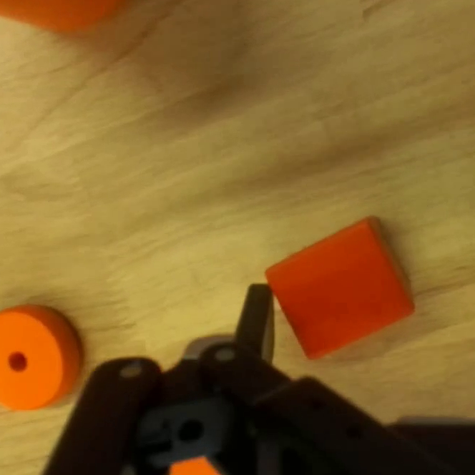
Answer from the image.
| lens-to-orange block at [339, 285] distance | 15.3 cm |
| the orange block at [339, 285] width (real) | 3.6 cm |
